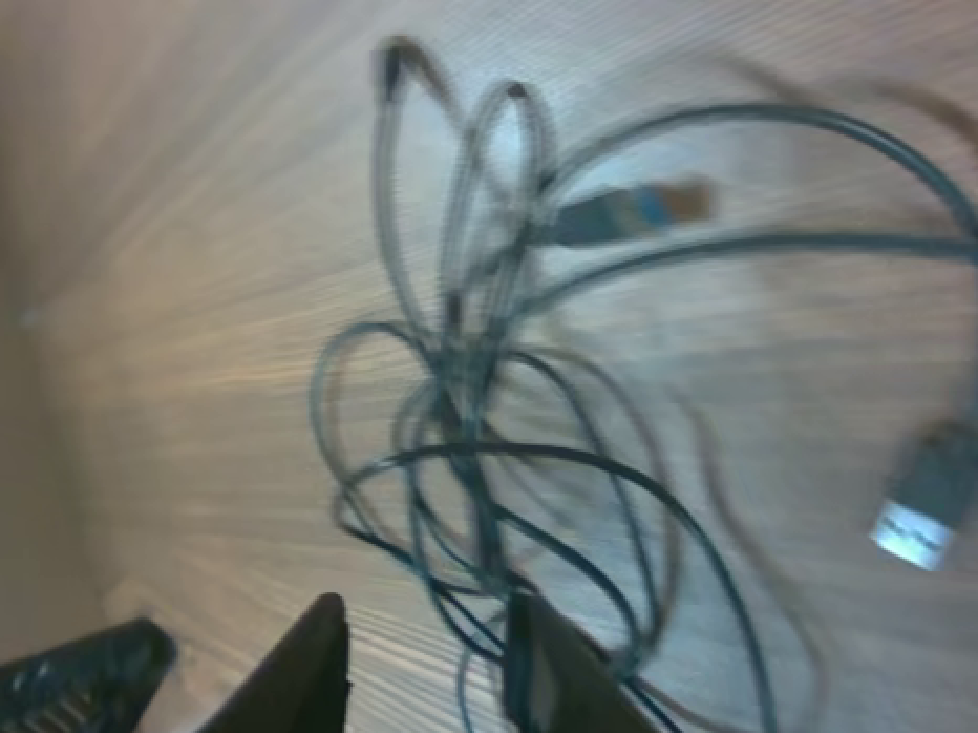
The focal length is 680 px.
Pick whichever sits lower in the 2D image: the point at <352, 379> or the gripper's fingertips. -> the gripper's fingertips
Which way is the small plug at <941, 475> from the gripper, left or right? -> right
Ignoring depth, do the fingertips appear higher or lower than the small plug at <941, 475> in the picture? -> lower
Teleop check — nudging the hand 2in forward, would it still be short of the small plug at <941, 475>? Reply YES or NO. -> YES
